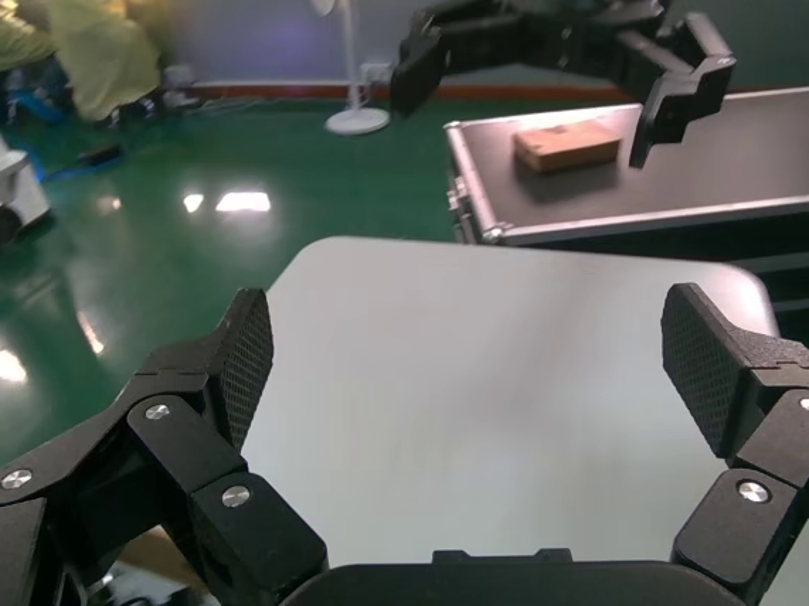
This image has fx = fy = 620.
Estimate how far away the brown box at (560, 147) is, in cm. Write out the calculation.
True size ≈ 28.0 cm
Opposite edges: (516, 155), (621, 138)
Apparent size = √((621 - 516)² + (155 - 138)²) = 106 px
Distance from the camera = focal length × true size / apparent size = 620 × 28.0 / 106 = 163.8 cm
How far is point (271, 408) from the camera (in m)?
0.611
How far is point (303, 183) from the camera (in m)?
2.720
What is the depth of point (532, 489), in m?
0.520
